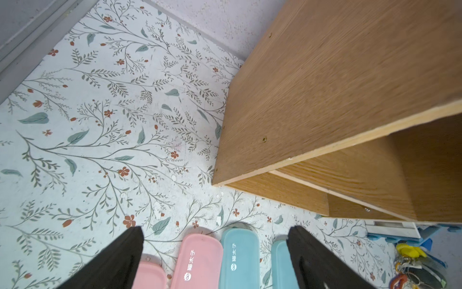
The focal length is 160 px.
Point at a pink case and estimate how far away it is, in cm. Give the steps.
Pixel: (198, 267)
Opposite edges: (177, 260), (221, 266)
Size in pixels = sqrt((221 - 177)**2 + (266 - 260)**2) = 44 px
Physical size ~ 7.3 cm
Distance = focal length * physical size / size in pixels = 160 * 7.3 / 44 = 26.5 cm
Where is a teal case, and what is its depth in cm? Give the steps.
Pixel: (239, 275)
Opposite edges: (222, 258), (259, 258)
Size in pixels = 259 - 222 = 37 px
Physical size ~ 6.8 cm
Distance = focal length * physical size / size in pixels = 160 * 6.8 / 37 = 29.4 cm
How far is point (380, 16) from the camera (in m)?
0.109
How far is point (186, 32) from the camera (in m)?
0.424
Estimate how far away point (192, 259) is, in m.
0.255
